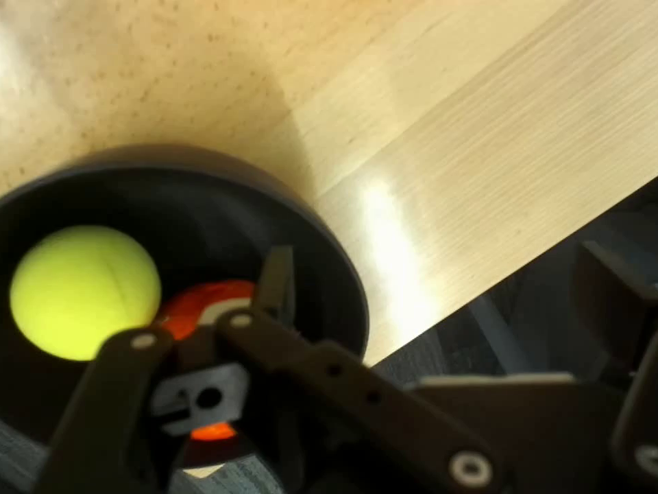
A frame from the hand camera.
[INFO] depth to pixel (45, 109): 8.8 inches
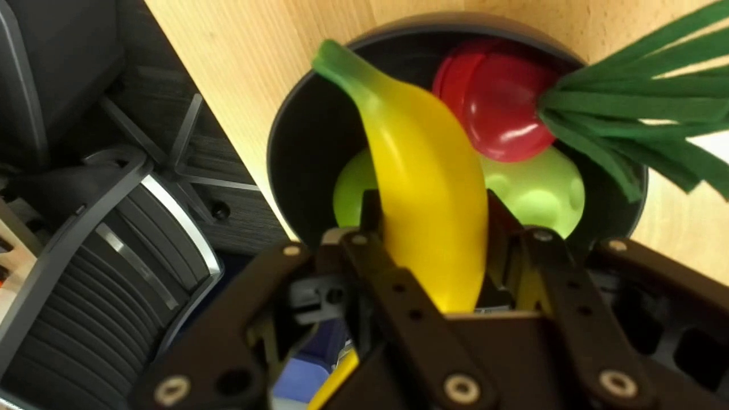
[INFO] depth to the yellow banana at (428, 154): 5.4 inches
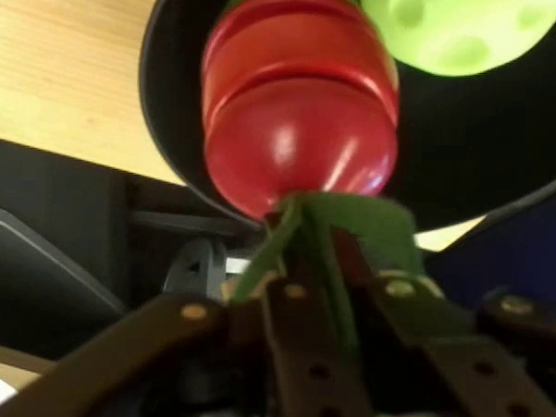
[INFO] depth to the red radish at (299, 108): 6.4 inches
